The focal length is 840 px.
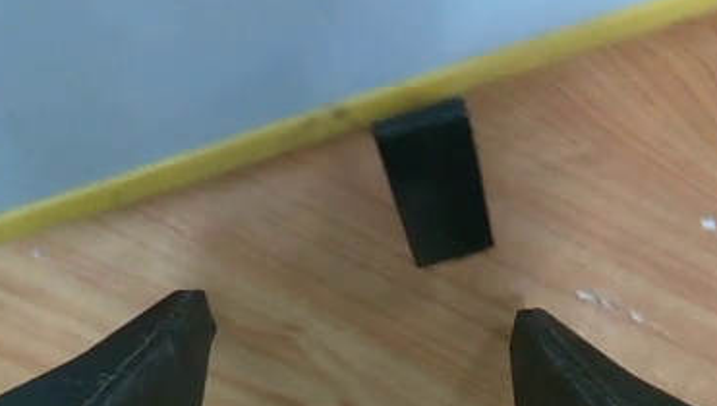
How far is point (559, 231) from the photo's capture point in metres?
0.152

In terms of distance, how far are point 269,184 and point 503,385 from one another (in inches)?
2.22

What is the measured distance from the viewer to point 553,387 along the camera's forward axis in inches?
4.40

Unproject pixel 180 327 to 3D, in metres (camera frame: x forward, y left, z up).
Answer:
(0.128, 0.027, -0.019)

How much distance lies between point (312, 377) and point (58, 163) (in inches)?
2.30

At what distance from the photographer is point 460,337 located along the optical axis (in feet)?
0.499

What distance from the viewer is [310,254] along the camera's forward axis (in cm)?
15.2

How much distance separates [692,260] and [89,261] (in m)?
0.110

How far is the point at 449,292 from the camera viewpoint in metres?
0.152

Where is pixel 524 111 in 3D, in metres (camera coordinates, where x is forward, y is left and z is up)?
(0.151, -0.030, 0.017)

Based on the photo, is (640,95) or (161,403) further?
(640,95)

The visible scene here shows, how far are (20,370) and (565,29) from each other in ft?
0.372

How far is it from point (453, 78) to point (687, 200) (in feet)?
0.161

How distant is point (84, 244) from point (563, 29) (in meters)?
0.092

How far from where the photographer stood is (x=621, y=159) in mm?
152

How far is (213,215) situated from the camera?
0.497ft

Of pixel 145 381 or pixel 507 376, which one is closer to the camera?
pixel 145 381

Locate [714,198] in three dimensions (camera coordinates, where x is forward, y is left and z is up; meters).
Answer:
(0.152, -0.065, 0.001)

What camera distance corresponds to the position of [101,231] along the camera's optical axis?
15.1 centimetres

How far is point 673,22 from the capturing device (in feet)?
0.496

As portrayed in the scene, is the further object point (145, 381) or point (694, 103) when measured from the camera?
point (694, 103)
